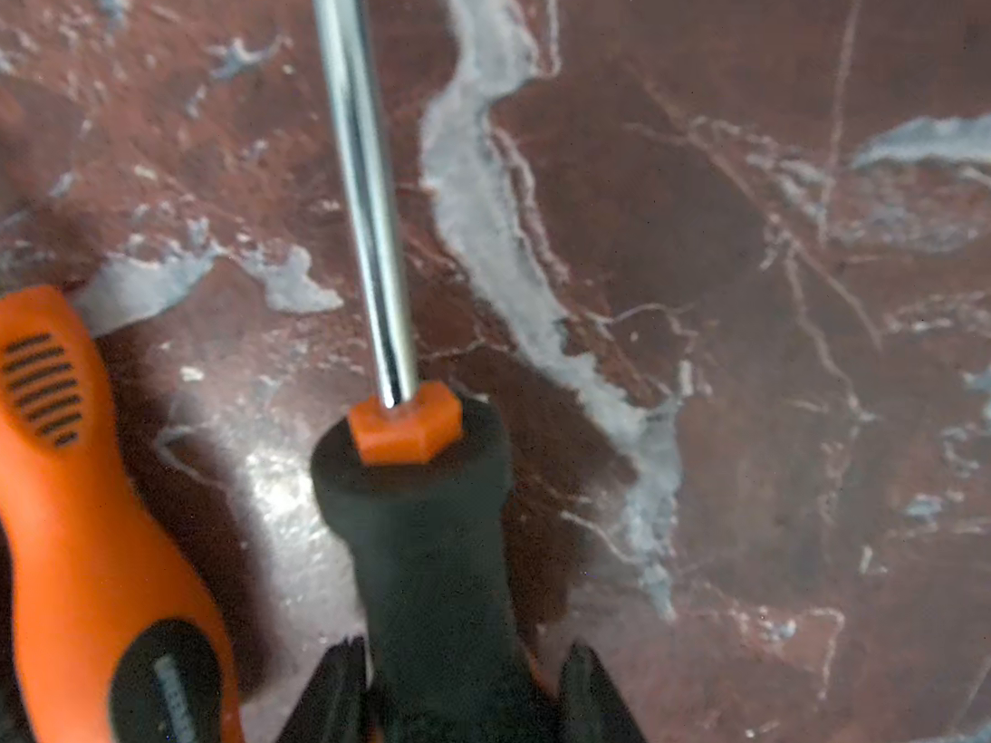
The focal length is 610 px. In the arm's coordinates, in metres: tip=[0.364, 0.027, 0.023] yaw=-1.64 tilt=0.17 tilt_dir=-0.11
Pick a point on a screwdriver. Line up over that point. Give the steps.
Screwdriver: pixel (129, 685)
Spot straight below the gripper: (460, 677)
Gap right in the image ≈ -0.046 m
Gap up in the image ≈ 0.008 m
Image right, in the arm's axes = (cos(yaw), sin(yaw)) = (cos(-1.64), sin(-1.64)) = (-0.069, -0.998)
Image up, in the arm's axes = (-sin(yaw), cos(yaw)) = (0.998, -0.069)
Move = gap right × image right + gap up × image up = -0.046 × (-0.069, -0.998) + 0.008 × (0.998, -0.069) = (0.011, 0.045) m
New position = tip + move = (0.364, 0.027) + (0.011, 0.045) = (0.375, 0.072) m
Distance to move = √(0.011² + 0.045²) = 0.046 m
Lined up before moving (within 0.02 m)? 0.046 ≥ 0.02, so no
